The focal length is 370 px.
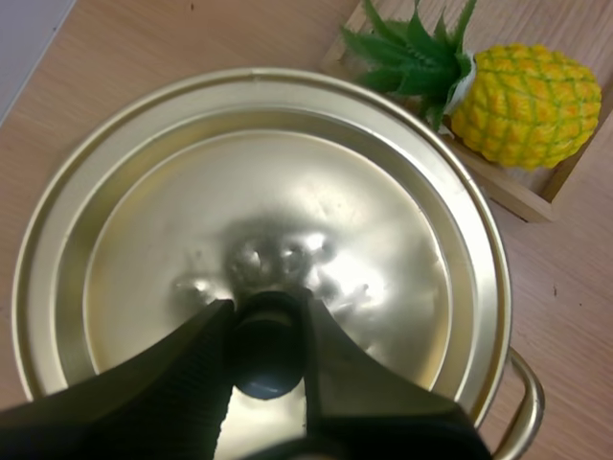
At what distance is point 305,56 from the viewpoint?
22.7cm

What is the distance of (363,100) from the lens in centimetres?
12.7

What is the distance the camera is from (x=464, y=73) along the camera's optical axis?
169 mm

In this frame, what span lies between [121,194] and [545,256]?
24.4cm

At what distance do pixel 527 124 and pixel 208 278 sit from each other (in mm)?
156

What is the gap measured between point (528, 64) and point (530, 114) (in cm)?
2.3

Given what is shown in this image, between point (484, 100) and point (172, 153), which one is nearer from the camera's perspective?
point (172, 153)

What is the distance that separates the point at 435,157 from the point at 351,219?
37 millimetres

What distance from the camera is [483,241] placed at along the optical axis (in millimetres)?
131

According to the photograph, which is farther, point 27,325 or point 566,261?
point 566,261

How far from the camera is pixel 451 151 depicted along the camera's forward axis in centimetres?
12.7

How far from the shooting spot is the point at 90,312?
13.9 centimetres

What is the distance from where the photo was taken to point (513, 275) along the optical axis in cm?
23.7

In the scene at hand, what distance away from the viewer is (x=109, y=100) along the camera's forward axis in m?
0.224

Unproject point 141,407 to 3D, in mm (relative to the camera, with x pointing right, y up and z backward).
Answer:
(-31, -32, -66)

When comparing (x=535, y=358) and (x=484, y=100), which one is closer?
(x=484, y=100)

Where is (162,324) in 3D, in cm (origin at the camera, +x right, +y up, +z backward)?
(-5.7, -3.6, -13.9)

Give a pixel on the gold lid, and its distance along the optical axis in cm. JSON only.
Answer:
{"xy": [260, 249], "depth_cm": 13.9}
